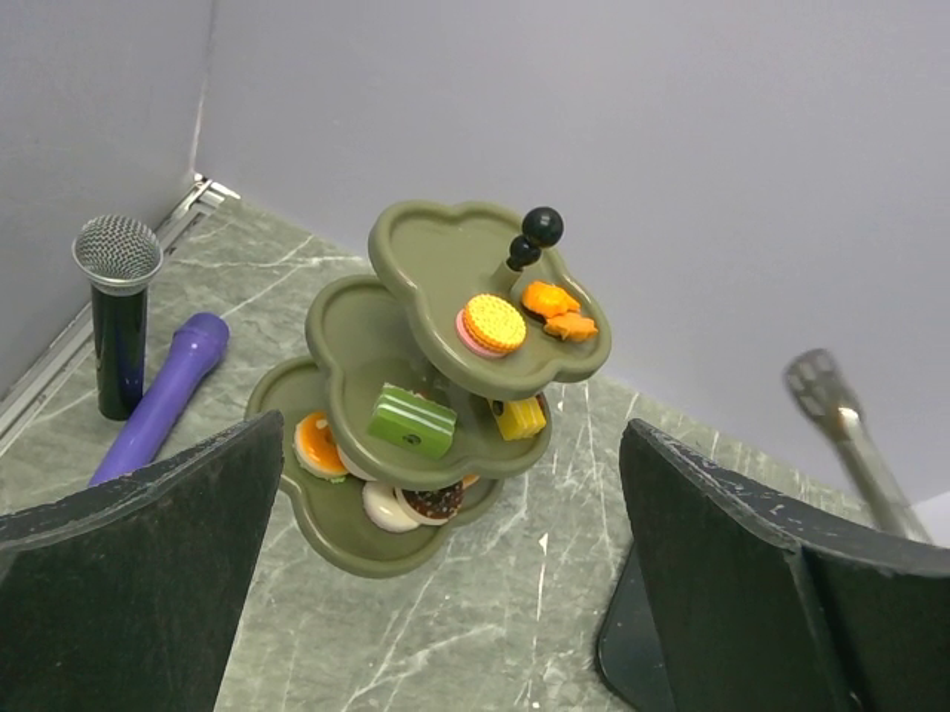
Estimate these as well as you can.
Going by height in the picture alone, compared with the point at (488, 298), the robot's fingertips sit lower.
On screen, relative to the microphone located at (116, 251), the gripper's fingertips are lower.
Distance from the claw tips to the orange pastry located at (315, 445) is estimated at 43.3 centimeters.
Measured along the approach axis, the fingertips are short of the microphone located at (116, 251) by 20.9 centimeters.
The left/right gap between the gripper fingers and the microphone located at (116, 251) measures 22.9 centimeters left.
